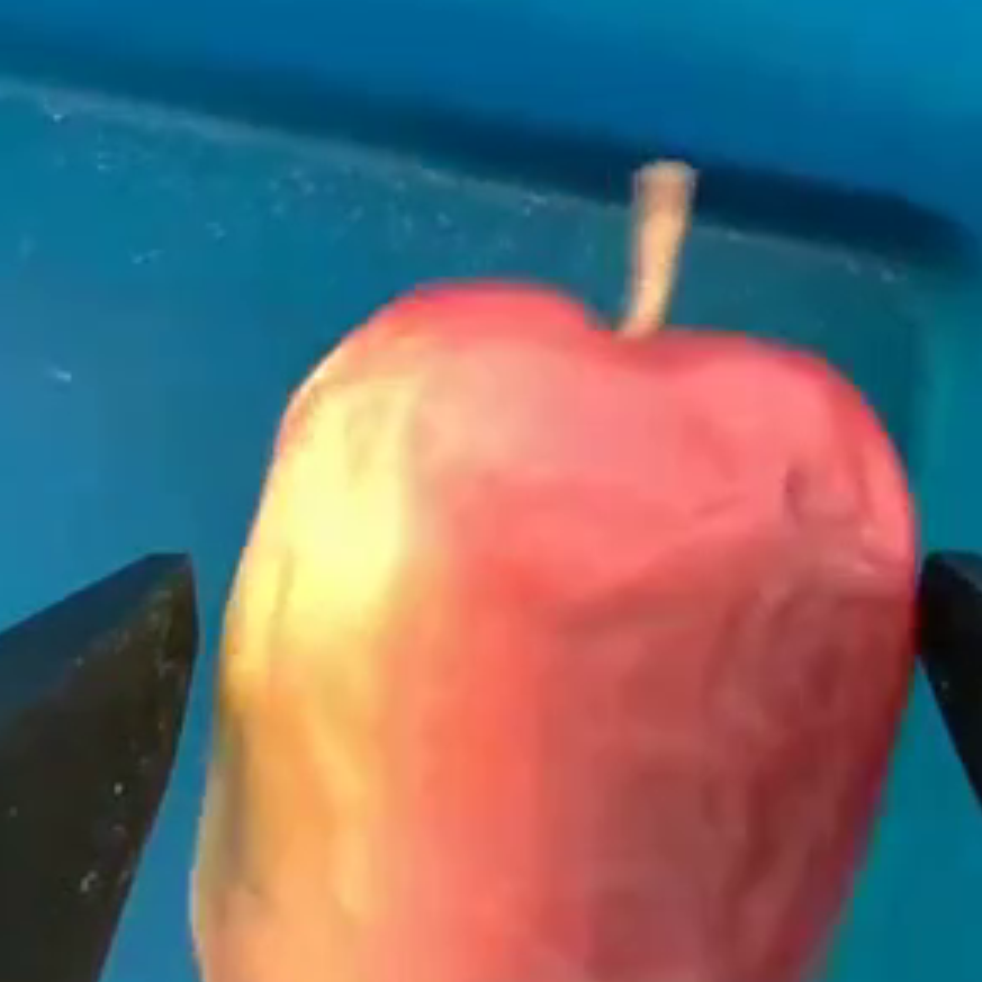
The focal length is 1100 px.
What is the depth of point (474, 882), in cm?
9.3
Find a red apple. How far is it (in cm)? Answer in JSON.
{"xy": [561, 636], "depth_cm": 9.2}
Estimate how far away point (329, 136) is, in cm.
16.8
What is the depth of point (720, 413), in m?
0.10
